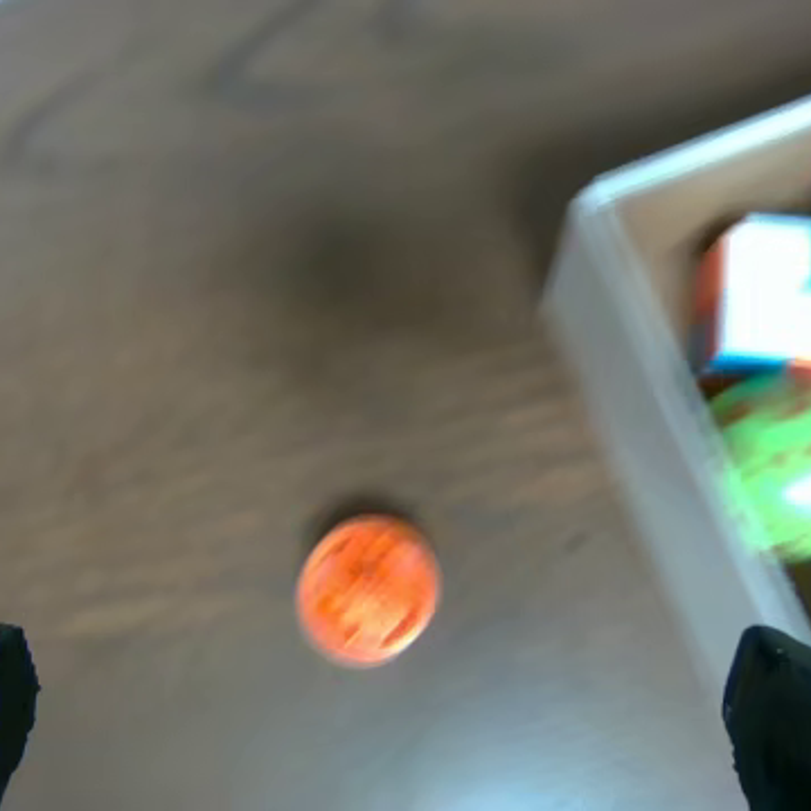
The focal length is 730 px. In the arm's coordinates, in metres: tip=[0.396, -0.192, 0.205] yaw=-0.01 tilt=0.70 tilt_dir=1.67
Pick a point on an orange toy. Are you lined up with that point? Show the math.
Orange toy: at (370, 584)
Spot straight below the gripper: (410, 613)
Gap right in the image ~ -0.015 m
Gap up in the image ~ 0.011 m
Image right, in the arm's axes = (cos(yaw), sin(yaw)) = (cos(-0.01), sin(-0.01)) = (1.000, -0.010)
Image up, in the arm's axes = (-sin(yaw), cos(yaw)) = (0.010, 1.000)
Move = gap right * image right + gap up * image up = -0.015 * (1.000, -0.010) + 0.011 * (0.010, 1.000) = (-0.015, 0.011) m
Goal = tip + move = (0.396, -0.192) + (-0.015, 0.011) = (0.381, -0.181) m
Length of the move = sqrt((-0.015)**2 + 0.011**2) = 0.019 m
Lined up (within 0.02 m)? 0.019 < 0.02, so yes
